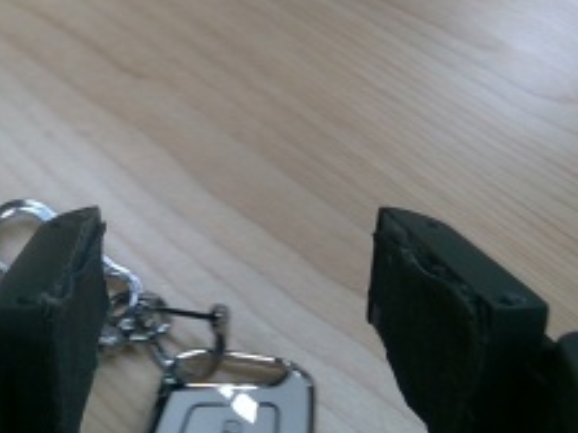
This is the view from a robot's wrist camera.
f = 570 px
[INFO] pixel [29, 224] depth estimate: 144mm
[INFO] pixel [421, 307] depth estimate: 88mm
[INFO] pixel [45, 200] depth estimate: 147mm
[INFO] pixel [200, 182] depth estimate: 162mm
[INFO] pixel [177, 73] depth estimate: 175mm
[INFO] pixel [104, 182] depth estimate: 154mm
